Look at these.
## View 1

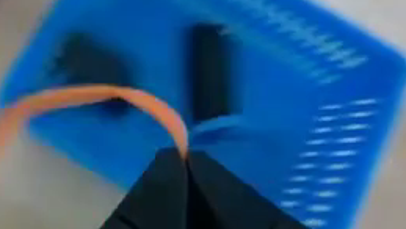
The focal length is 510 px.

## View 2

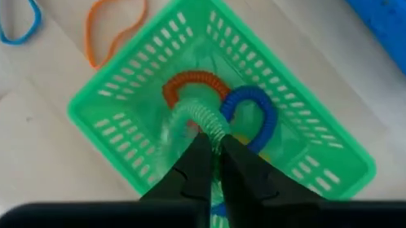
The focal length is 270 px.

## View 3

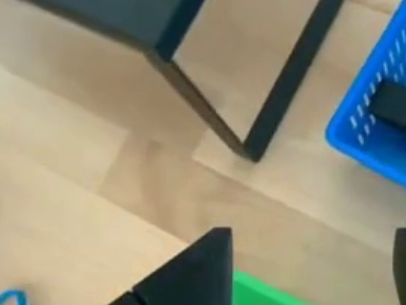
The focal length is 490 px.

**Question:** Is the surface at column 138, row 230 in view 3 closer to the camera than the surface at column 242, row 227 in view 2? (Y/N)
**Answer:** N

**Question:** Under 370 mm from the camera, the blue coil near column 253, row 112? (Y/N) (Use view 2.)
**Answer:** Y

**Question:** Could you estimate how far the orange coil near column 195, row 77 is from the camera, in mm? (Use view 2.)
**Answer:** 201 mm

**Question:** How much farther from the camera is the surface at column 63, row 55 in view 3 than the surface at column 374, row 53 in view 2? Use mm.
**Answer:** 170 mm

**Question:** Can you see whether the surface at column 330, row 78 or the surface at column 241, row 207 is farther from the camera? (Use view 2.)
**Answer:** the surface at column 330, row 78

